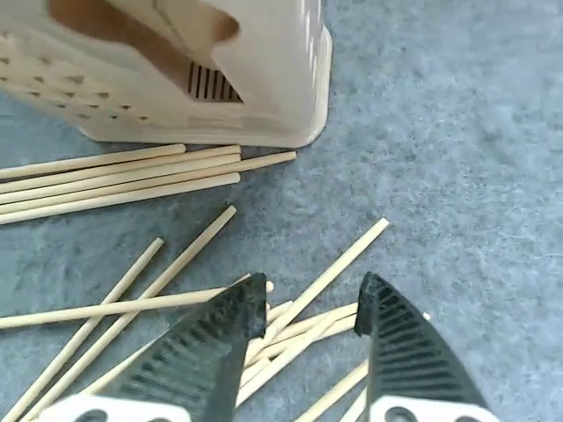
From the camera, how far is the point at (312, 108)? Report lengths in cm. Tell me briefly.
The estimated depth of the point at (312, 108) from the camera is 19 centimetres.
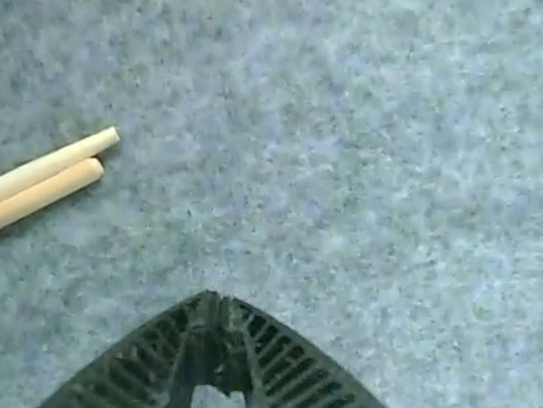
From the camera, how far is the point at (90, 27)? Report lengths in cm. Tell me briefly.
The estimated depth of the point at (90, 27) from the camera is 15 centimetres.
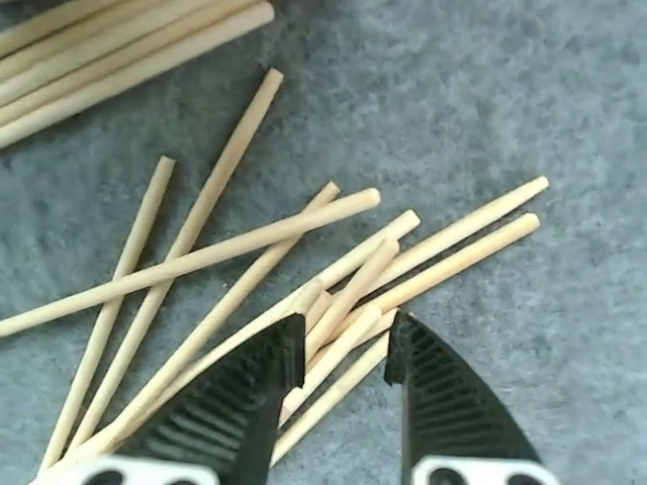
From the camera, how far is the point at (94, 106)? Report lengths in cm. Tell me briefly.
The estimated depth of the point at (94, 106) from the camera is 15 centimetres.
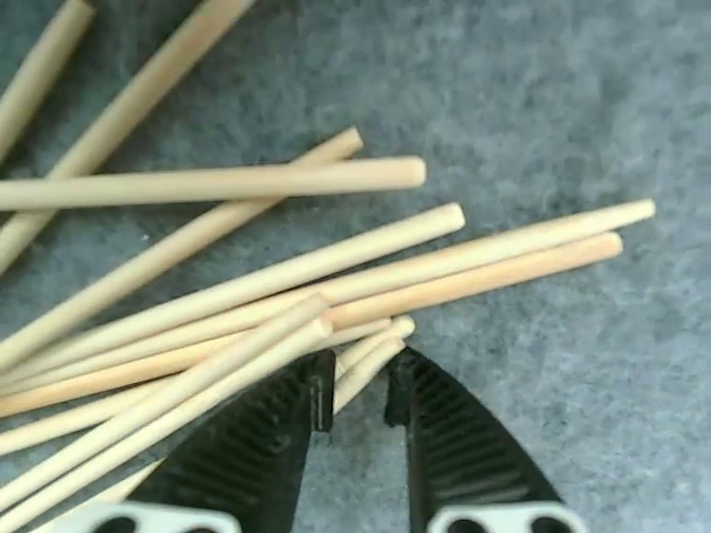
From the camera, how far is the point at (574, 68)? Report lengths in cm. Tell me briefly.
The estimated depth of the point at (574, 68) from the camera is 9 centimetres.
